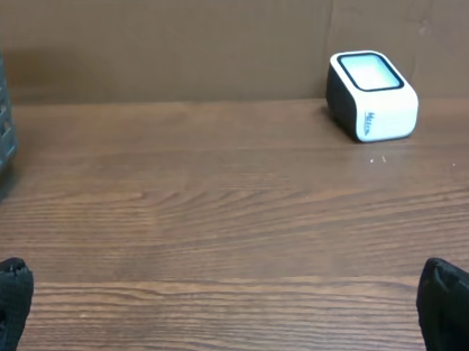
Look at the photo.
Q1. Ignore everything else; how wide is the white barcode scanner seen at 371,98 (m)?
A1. Looks like 0.121 m.

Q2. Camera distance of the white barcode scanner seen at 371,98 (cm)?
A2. About 47.3 cm.

